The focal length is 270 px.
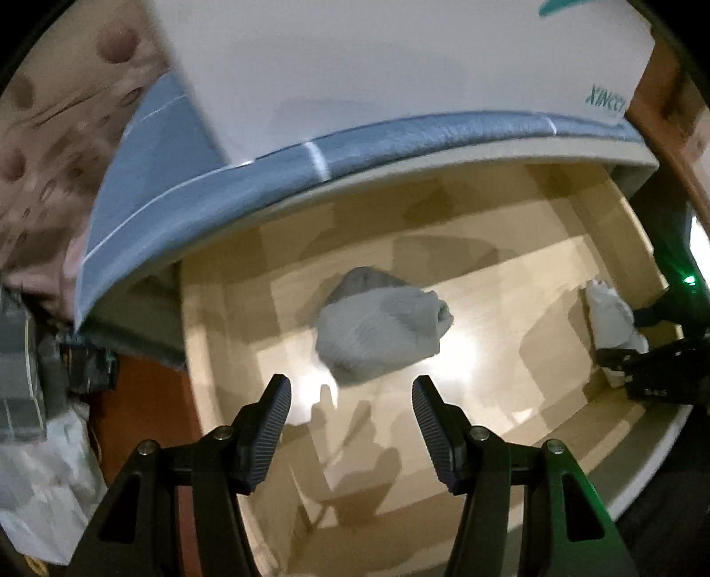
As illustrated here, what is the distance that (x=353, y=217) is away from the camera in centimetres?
24.4

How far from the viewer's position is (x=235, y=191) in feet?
0.269

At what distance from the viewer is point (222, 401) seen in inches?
5.32

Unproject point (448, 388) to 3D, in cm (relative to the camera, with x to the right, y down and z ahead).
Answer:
(7.4, 6.2, 19.1)

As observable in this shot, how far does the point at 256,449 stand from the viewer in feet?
0.231

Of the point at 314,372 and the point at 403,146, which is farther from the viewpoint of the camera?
the point at 314,372

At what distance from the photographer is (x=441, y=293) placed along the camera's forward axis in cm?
21.6

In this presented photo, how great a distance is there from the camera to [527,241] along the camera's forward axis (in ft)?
0.747

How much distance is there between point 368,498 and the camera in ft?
0.547

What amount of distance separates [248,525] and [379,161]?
7.16 inches

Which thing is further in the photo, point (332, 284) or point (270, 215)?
point (332, 284)

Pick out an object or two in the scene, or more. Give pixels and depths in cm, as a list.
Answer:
- wooden drawer [488, 212]: 24.0 cm

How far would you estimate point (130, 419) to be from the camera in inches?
19.45

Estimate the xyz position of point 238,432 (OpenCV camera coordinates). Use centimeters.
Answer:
(-3.6, 4.0, 7.5)

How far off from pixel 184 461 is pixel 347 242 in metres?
0.208

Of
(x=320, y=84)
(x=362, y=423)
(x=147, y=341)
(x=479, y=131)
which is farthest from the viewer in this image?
(x=362, y=423)

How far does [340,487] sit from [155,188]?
0.219m

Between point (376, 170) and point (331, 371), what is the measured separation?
15.1 centimetres
